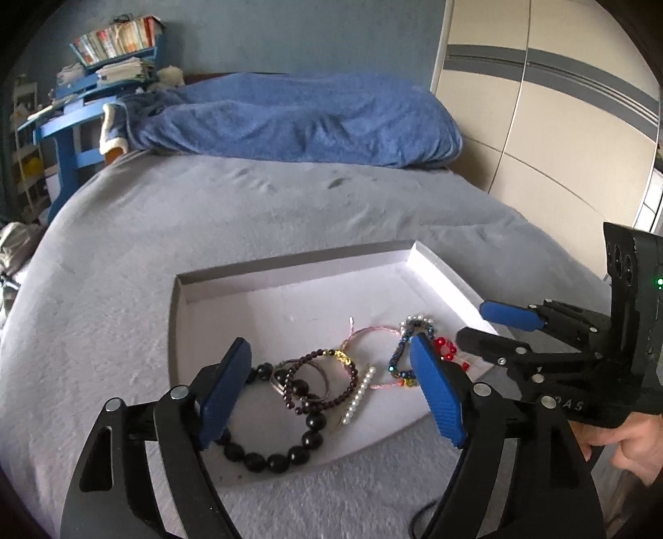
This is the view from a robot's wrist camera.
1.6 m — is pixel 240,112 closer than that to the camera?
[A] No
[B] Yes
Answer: [B] Yes
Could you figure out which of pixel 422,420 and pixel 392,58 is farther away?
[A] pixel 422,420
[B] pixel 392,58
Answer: [B] pixel 392,58
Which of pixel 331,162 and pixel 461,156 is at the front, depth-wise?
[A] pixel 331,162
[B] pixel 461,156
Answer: [A] pixel 331,162
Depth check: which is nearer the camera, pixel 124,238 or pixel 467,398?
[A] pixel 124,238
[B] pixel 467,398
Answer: [B] pixel 467,398
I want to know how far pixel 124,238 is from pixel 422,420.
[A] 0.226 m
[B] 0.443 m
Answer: [B] 0.443 m
